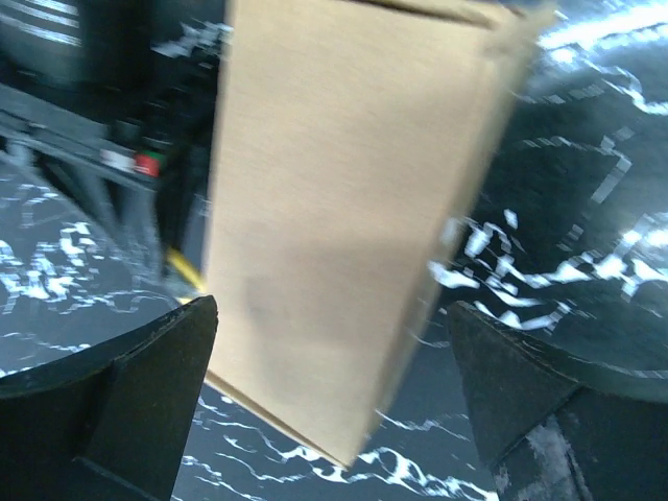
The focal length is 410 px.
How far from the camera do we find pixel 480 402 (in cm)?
11.6

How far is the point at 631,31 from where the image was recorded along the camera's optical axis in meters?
0.129

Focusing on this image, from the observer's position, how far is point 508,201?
0.162m

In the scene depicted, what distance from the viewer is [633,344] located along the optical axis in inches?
6.22

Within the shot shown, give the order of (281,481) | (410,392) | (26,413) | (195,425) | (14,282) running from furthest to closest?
(14,282) > (195,425) > (281,481) > (410,392) > (26,413)

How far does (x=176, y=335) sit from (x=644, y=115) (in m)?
0.164

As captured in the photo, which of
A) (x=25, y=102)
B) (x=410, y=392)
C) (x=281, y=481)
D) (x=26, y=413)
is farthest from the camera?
(x=281, y=481)

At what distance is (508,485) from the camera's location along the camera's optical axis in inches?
3.96

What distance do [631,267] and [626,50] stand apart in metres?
0.075

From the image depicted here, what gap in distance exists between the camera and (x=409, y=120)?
11.8 centimetres

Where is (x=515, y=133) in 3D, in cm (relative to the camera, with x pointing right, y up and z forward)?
(6.8, 4.6, 15.3)

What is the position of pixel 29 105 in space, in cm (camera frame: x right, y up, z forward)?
(-10.8, 5.3, 14.2)

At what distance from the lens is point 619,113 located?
0.137 m

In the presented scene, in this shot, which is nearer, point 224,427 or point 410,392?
point 410,392

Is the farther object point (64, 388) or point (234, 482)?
point (234, 482)

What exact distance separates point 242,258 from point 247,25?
8.1 centimetres

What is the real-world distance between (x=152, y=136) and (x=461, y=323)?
132 mm

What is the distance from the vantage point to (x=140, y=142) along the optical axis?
152 mm

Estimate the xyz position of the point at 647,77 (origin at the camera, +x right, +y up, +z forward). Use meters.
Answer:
(0.102, 0.057, 0.131)

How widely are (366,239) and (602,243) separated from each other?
0.092m

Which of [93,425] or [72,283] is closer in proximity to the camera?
[93,425]

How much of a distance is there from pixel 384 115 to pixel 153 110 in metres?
0.098

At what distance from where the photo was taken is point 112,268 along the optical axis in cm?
30.2
